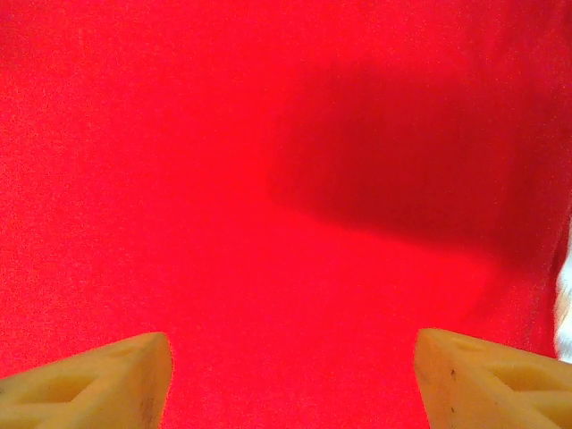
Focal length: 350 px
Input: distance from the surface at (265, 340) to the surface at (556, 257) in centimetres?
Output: My estimate is 17 cm.
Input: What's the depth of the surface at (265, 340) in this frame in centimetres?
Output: The surface at (265, 340) sits about 20 cm away.
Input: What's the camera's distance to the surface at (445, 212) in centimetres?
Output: The surface at (445, 212) sits about 19 cm away.
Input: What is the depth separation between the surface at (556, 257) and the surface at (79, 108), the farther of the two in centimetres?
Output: 3 cm more distance.
